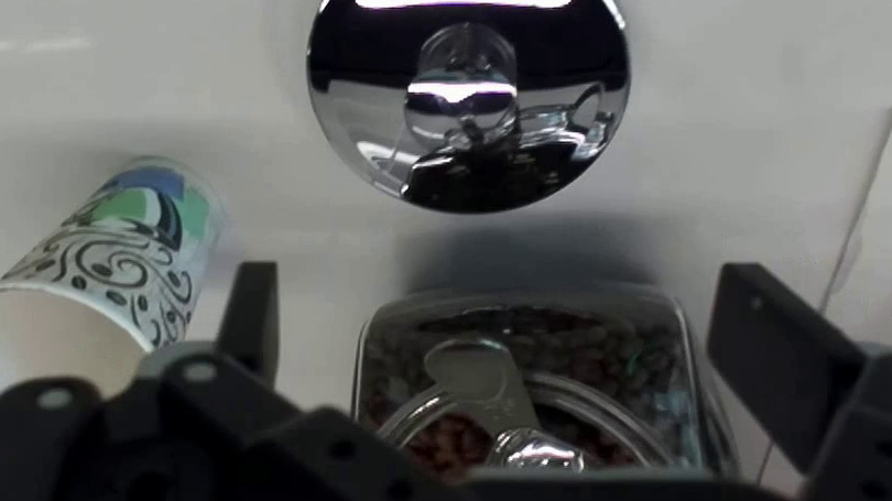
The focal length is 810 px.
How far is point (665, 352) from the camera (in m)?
0.288
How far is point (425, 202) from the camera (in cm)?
36.2
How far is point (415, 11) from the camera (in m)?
0.313
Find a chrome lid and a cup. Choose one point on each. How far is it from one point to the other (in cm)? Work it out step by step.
Chrome lid: at (468, 42), depth ~ 31.5 cm
Cup: at (126, 254), depth ~ 32.6 cm
Gap in the image plane ~ 16.0 cm
Depth gap = 32.6 - 31.5 = 1.1 cm
Distance = sqrt(gap in the image plane**2 + depth gap**2) = sqrt(16.0**2 + 1.1**2) = 16.0 cm
